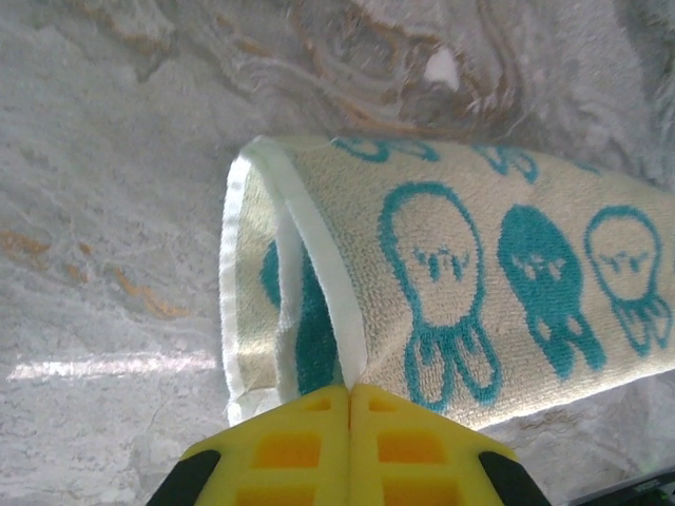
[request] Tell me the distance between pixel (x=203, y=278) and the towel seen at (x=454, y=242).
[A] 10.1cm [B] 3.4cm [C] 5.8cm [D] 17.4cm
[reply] [A] 10.1cm
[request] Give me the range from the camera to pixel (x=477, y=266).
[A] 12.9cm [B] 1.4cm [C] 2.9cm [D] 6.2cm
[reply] [A] 12.9cm
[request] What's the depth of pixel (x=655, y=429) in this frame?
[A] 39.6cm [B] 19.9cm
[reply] [A] 39.6cm
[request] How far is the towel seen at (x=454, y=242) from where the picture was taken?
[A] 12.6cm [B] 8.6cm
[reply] [A] 12.6cm
